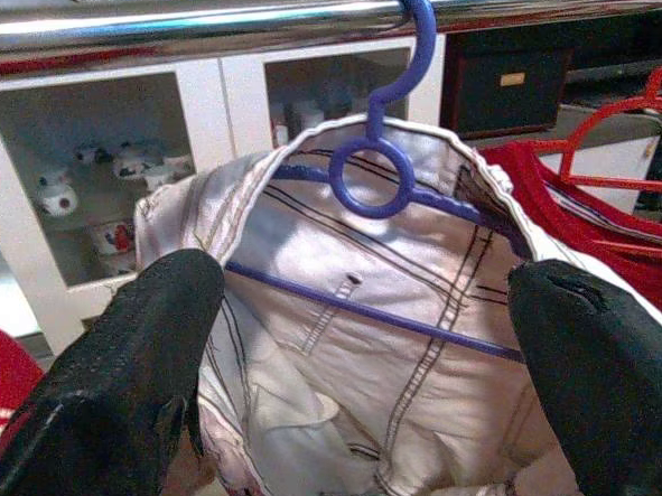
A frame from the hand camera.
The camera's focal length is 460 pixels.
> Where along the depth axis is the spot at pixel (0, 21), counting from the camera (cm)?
around 12 cm
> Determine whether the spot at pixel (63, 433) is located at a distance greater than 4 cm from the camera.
yes
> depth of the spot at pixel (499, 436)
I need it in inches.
around 9 in
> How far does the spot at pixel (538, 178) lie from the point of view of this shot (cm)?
around 30 cm
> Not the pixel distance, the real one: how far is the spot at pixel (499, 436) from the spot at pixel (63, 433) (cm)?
around 23 cm
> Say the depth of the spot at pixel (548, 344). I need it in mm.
around 86 mm
